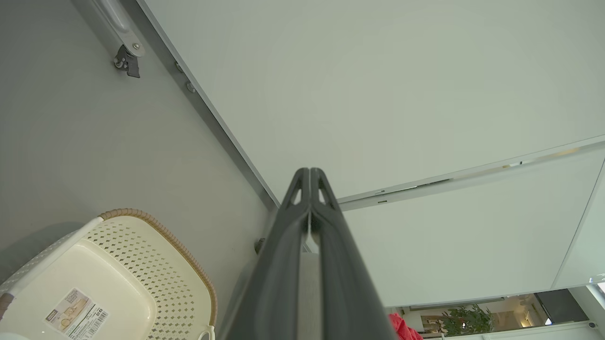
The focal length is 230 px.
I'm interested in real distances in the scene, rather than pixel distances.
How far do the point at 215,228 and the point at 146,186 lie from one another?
239 millimetres

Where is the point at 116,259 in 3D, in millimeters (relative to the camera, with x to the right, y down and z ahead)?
(-349, 179, 417)

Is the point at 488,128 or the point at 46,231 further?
the point at 488,128

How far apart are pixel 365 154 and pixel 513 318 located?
491.7cm

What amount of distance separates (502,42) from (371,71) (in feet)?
1.026

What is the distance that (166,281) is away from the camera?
1.481ft

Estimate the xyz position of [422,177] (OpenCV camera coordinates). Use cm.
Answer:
(42.5, 4.7, 81.6)

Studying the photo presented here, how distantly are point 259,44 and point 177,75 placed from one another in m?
0.302

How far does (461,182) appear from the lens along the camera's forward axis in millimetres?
806

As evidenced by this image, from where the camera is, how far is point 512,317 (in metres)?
3.525

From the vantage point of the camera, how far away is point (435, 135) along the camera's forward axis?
0.713 meters

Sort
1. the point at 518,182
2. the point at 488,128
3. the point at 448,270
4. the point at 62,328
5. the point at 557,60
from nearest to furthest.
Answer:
the point at 62,328, the point at 557,60, the point at 488,128, the point at 518,182, the point at 448,270

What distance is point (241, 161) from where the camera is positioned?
917 millimetres

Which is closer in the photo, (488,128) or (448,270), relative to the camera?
(488,128)

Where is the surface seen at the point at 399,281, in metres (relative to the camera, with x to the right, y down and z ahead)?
(0.523, 0.637, 1.242)

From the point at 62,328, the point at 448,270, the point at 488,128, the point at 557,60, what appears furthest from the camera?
the point at 448,270

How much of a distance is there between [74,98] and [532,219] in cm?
147.3

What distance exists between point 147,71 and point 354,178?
2.362ft

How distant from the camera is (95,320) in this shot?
37.5 centimetres

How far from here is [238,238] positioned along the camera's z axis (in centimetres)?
78.3

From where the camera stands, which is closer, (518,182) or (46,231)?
(46,231)

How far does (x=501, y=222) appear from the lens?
89.8 cm

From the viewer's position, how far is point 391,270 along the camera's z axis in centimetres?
118.7
